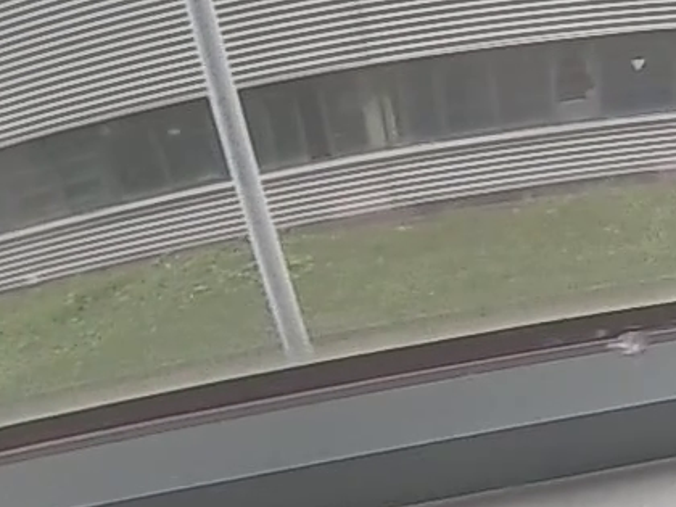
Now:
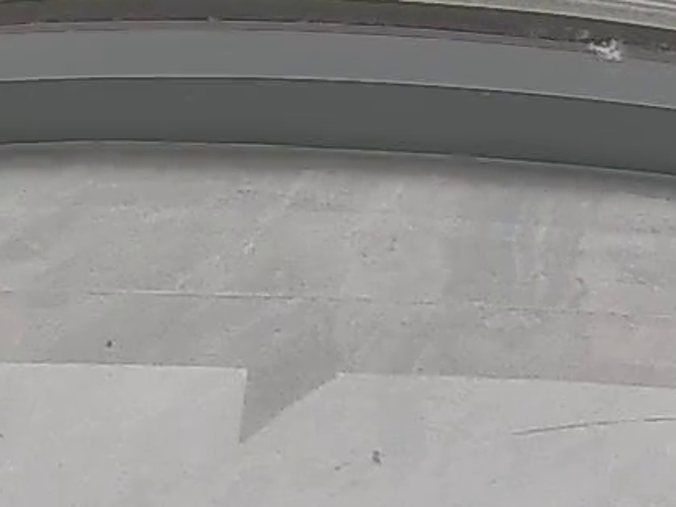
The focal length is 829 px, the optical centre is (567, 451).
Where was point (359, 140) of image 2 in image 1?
[418, 496]
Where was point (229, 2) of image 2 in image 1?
[260, 381]
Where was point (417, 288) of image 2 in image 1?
out of view
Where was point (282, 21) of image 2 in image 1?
[315, 390]
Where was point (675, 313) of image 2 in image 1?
out of view
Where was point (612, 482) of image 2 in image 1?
out of view
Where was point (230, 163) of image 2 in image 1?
out of view
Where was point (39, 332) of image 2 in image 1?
out of view
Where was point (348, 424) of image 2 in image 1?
out of view
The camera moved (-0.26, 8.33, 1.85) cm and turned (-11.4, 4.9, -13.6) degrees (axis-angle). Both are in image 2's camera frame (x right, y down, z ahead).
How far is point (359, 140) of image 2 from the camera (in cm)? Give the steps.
Same point in image 1: (418, 496)
Lens distortion: too large to triangulate
Estimated depth ~ 45.1 cm
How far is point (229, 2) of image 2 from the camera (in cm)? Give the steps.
Same point in image 1: (260, 381)
Lens distortion: too large to triangulate
Estimated depth ~ 44.9 cm
